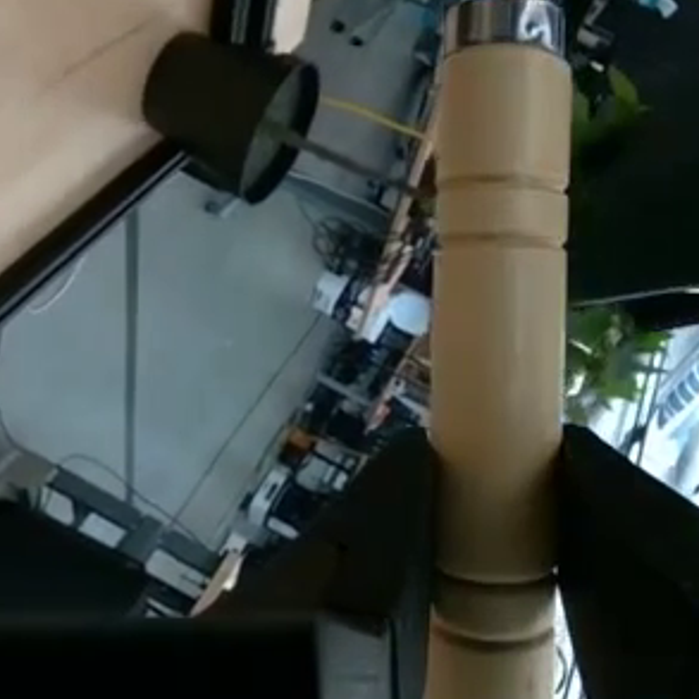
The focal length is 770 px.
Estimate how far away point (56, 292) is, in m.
2.360
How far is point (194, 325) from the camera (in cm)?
367.7
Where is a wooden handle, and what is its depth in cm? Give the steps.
Pixel: (504, 103)
Edge pixels: (432, 396), (560, 400)
Size in the image = √((560 - 432)² + (400 - 396)²) = 128 px
Actual size ≈ 1.6 cm
Distance = focal length × actual size / size in the image = 770 × 1.6 / 128 = 9.6 cm
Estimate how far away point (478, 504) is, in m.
0.091
